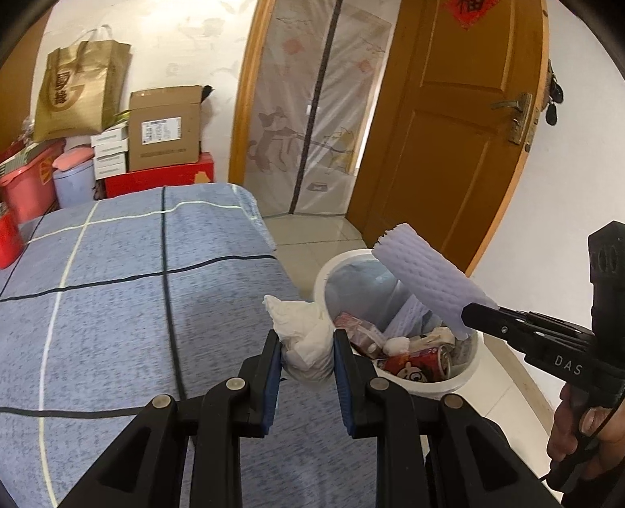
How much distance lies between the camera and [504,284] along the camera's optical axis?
0.878 m

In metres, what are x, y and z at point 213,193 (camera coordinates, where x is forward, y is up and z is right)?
(0.444, 0.120, -0.191)

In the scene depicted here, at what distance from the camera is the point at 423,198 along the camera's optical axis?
0.937m

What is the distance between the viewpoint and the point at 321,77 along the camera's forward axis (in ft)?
3.517

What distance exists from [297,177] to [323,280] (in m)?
1.211

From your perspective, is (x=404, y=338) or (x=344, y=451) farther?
(x=404, y=338)

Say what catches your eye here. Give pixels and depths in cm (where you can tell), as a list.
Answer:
- foam net [428,276]
- crumpled white tissue [304,332]: 10.1 cm
- wooden door [465,123]: 66.7 cm
- gold paper bag [78,95]
- white trash bin [465,372]: 21.1 cm
- blue checked tablecloth [110,312]: 18.8 cm

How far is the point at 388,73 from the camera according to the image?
3.650 feet

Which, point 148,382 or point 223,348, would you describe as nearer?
point 148,382

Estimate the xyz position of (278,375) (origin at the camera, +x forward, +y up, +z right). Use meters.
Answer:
(0.091, -0.049, -0.014)

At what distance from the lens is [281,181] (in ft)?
4.544

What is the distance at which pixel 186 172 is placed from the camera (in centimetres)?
71.1

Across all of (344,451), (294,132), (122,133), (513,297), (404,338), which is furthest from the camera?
(294,132)

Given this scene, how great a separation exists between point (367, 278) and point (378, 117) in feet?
4.104

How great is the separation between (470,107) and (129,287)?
1.027 meters

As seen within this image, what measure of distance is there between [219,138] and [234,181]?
0.655ft

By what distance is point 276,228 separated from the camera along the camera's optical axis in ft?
4.653

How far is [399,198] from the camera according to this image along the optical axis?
1.122 metres
